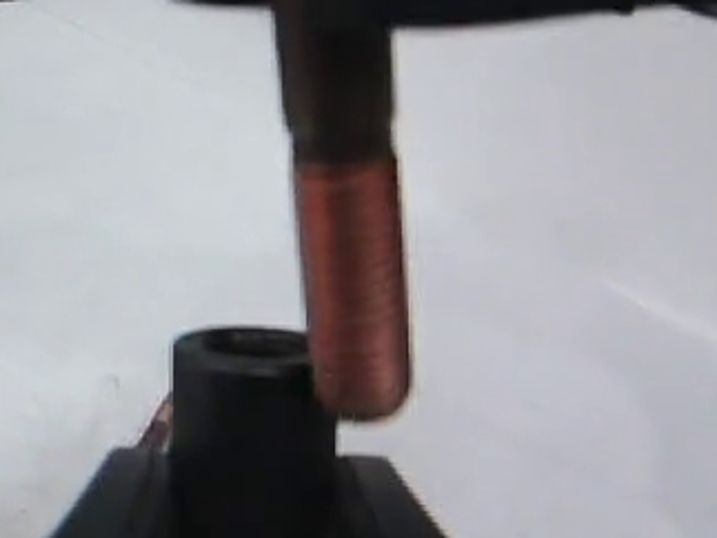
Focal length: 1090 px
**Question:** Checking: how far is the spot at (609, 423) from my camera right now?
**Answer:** 0.580 m.

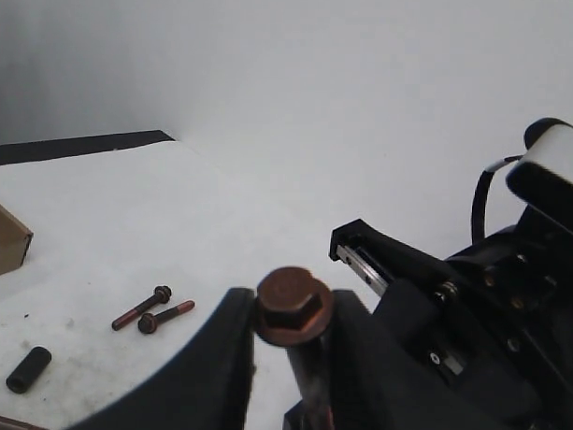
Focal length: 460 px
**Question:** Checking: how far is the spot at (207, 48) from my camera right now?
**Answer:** 0.803 m.

